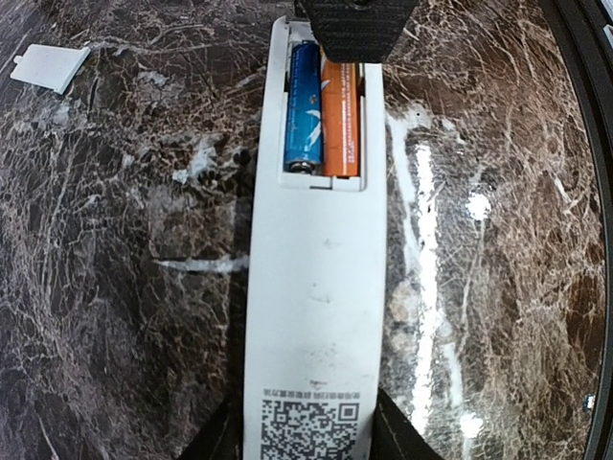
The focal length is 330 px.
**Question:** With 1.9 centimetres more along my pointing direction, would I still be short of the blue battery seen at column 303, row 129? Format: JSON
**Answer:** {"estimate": true}

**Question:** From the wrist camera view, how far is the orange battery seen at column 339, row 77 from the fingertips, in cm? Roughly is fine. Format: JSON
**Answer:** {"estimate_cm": 10}

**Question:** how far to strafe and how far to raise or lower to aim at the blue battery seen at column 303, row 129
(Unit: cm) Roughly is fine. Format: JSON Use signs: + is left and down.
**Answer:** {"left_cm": 0, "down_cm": -8}

